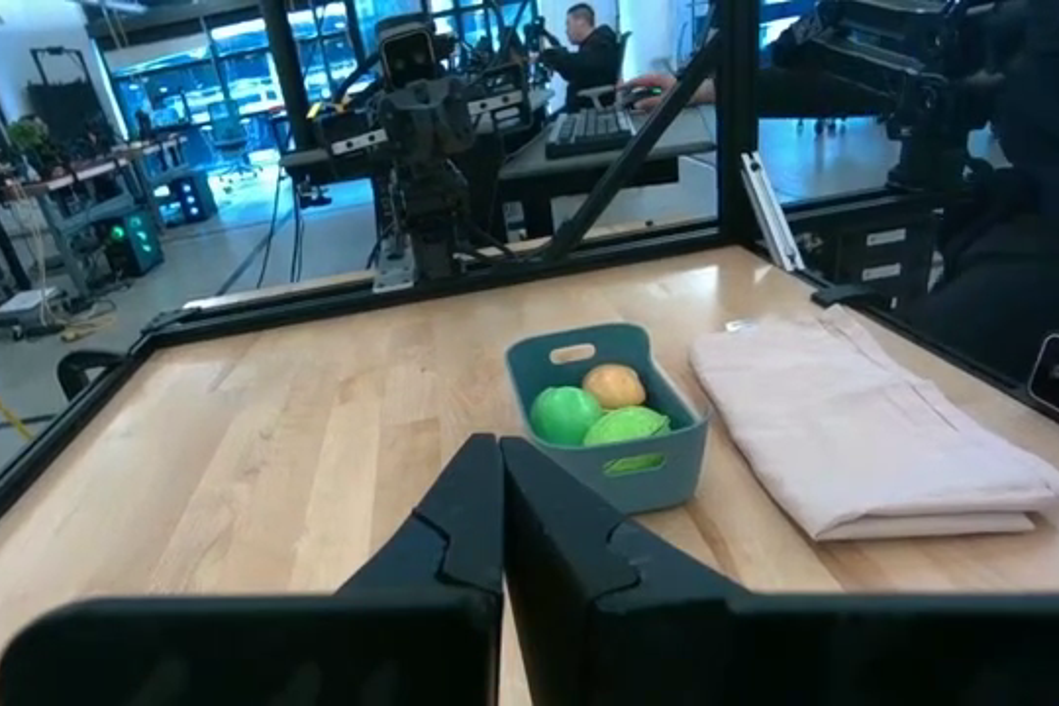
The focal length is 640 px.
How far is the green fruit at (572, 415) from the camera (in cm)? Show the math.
Actual size ≈ 4.4 cm
Opposite edges: (530, 415), (601, 415)
Size in the image = 601 - 530 = 71 px
Distance = focal length * actual size / size in the image = 640 * 4.4 / 71 = 39.7 cm
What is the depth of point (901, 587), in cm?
29.1
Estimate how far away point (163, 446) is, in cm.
55.3
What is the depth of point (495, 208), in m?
1.068
